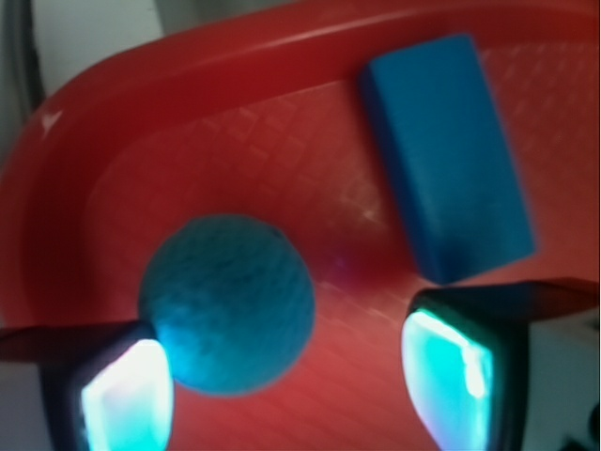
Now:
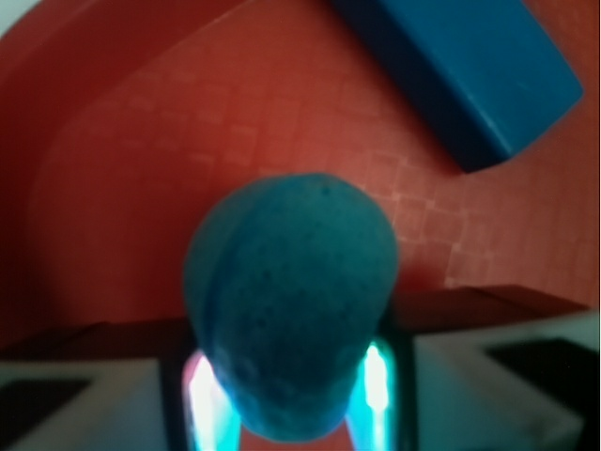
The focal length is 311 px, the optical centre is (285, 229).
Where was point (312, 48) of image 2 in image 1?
[328, 121]
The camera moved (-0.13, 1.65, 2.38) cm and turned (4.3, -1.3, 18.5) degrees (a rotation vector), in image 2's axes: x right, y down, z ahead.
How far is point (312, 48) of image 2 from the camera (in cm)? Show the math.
In image 1: (328, 121)
Lens distortion: small
Without the rotation = (328, 121) rotated by (-4.3, 1.3, -18.5) degrees = (302, 137)
Shift in y = 137 − 48 = 89 px
Pixels from centre = 137 − 229 = -92 px
Depth = (focal length × move down − pixels from centre × move ahead) ÷ shift = (311 × 1.65 − (-92) × 2.38) ÷ 89 = (513.15 − (-218.96)) ÷ 89 = 732.11 ÷ 89 = 8.2 cm
